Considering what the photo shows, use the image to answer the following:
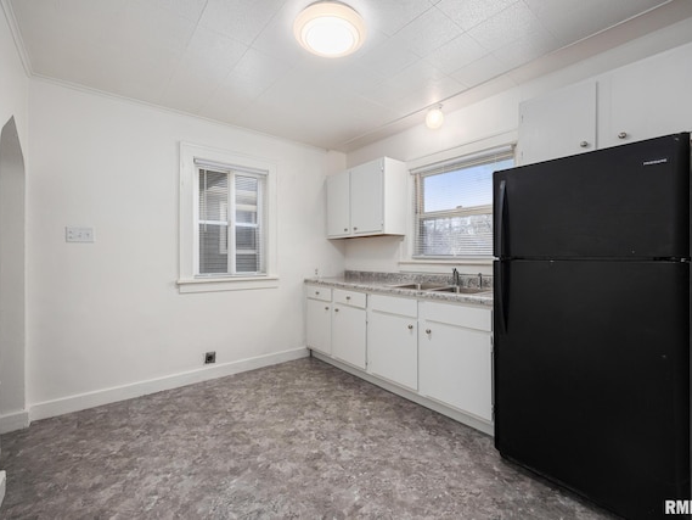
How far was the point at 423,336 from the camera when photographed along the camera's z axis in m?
2.53

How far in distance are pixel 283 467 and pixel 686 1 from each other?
3.37 m

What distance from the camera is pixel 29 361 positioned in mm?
2310

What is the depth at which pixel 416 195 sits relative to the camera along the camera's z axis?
11.4 feet

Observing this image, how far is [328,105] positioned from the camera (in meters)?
2.88

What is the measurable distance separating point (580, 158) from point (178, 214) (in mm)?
3008

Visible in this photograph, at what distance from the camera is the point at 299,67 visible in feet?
7.49

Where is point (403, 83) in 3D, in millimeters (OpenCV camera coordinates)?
(442, -1374, 2543)

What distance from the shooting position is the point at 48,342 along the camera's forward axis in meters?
2.37

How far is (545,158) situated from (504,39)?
780 mm

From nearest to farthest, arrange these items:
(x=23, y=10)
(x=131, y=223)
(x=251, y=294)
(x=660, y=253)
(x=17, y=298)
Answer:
(x=660, y=253)
(x=23, y=10)
(x=17, y=298)
(x=131, y=223)
(x=251, y=294)

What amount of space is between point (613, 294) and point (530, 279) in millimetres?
343

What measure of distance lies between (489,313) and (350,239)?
2323mm

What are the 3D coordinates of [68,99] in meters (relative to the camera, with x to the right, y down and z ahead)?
(-2.15, -1.24, 2.43)

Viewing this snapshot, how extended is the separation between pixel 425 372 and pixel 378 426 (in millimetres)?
536

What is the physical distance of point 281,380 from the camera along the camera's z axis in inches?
124

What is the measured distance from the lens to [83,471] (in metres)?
1.78

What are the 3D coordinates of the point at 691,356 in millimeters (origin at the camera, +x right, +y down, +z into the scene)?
(1409, 392, 1378)

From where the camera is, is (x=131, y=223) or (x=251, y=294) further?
(x=251, y=294)

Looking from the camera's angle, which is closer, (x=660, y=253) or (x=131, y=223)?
(x=660, y=253)

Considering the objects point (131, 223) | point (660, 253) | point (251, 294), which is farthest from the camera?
point (251, 294)

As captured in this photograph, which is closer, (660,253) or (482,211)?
(660,253)

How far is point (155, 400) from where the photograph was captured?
2.69 metres
